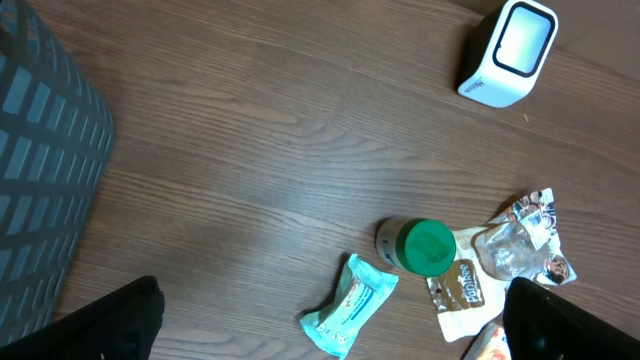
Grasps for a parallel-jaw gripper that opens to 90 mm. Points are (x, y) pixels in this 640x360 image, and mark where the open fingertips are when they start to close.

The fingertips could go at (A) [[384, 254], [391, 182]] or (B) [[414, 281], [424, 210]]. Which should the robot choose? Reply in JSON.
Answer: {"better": "B", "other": "slips"}

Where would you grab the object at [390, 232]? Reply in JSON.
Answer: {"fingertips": [[410, 280], [422, 210]]}

